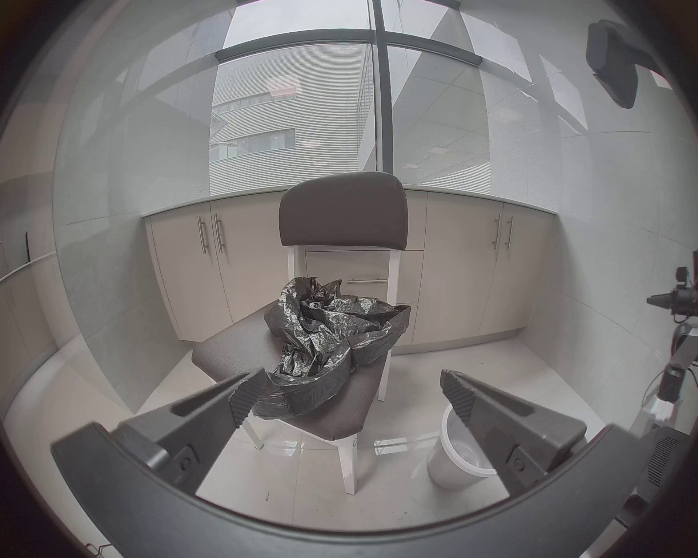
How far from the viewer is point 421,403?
64.7 cm

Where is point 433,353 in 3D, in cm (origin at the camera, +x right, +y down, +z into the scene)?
(45.8, 39.8, 92.7)

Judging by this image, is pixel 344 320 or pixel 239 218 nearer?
pixel 344 320

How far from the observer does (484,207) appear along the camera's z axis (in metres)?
0.637

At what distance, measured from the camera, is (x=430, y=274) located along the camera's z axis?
2.391ft

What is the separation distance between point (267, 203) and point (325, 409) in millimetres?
645

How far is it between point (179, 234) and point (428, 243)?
3.365 feet

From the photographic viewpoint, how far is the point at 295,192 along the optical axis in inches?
20.70

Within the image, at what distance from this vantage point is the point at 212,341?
13.45 inches

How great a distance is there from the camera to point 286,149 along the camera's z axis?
38.19 inches

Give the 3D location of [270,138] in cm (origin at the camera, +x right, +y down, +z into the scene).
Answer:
(-48.5, -87.2, 94.0)

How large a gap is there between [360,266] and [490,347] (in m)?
0.925

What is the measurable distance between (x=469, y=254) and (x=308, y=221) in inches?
25.55

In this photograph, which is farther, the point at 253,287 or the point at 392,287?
the point at 253,287

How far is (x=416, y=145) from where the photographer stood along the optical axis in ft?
3.239

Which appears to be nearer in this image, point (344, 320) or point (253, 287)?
point (344, 320)

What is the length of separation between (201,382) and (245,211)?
2.678 feet

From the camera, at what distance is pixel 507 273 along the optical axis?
29.05 inches

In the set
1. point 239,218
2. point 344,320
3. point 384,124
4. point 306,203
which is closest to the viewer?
point 344,320

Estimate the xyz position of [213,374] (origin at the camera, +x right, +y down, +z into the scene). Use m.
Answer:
(-0.252, 0.177, 0.281)

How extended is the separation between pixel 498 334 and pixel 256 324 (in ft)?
4.172

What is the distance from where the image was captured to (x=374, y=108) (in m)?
0.872

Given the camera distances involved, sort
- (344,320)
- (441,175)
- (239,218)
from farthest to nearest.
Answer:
(441,175), (239,218), (344,320)
